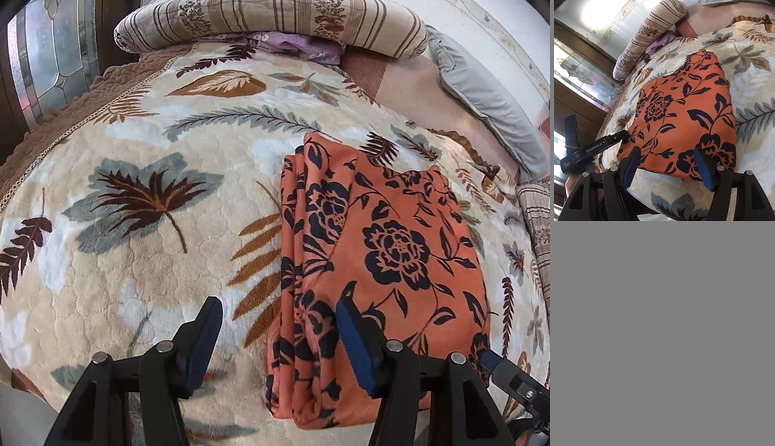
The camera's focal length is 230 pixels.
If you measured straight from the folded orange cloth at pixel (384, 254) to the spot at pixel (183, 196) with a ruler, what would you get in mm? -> Approximately 184 mm
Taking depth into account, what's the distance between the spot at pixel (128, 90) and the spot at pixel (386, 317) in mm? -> Approximately 500 mm
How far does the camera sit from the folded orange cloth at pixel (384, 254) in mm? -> Approximately 169 mm
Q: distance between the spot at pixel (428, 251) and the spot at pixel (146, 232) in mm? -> Approximately 256 mm
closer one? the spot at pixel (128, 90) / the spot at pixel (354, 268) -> The spot at pixel (354, 268)
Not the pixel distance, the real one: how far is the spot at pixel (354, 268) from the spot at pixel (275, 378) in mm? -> Approximately 94 mm
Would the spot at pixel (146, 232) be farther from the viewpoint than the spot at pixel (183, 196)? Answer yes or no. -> No
